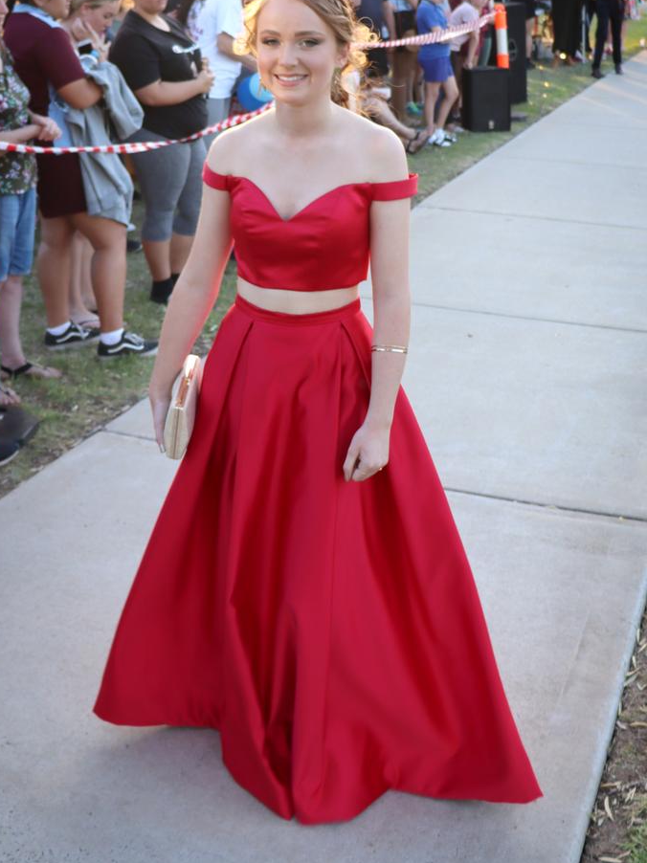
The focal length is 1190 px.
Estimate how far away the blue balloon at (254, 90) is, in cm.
824.2
